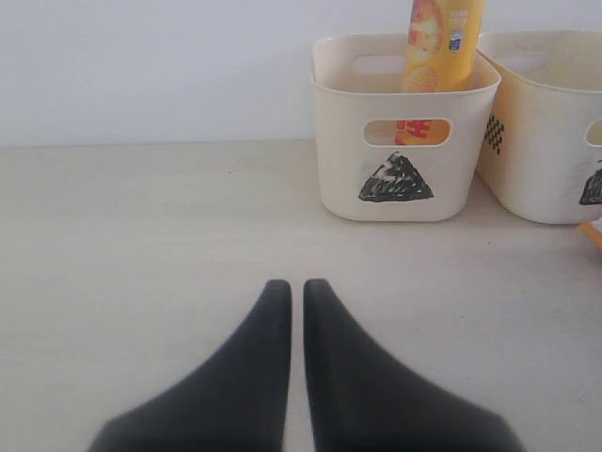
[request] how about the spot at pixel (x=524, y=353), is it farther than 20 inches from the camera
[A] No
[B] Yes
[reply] [A] No
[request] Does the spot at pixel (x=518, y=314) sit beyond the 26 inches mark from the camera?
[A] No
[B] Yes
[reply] [A] No
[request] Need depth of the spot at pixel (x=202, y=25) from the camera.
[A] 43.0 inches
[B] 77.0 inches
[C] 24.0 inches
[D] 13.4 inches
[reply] [C] 24.0 inches
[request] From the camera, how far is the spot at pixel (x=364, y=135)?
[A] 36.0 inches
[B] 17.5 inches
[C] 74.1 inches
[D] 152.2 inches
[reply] [B] 17.5 inches
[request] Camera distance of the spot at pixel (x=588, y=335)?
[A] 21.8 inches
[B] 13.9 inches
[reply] [B] 13.9 inches
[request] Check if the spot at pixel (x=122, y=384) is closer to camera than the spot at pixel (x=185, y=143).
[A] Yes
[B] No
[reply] [A] Yes
